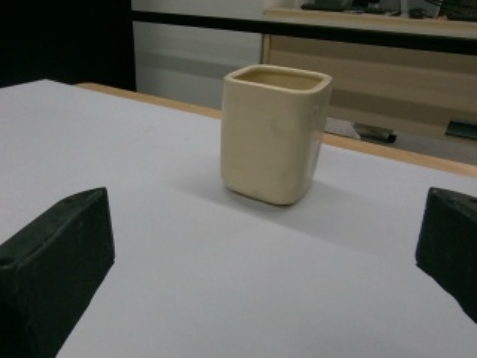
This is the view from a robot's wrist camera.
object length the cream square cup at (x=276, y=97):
12.9 centimetres
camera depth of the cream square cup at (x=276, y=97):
24.5 centimetres
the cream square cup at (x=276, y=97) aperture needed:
8.9 centimetres
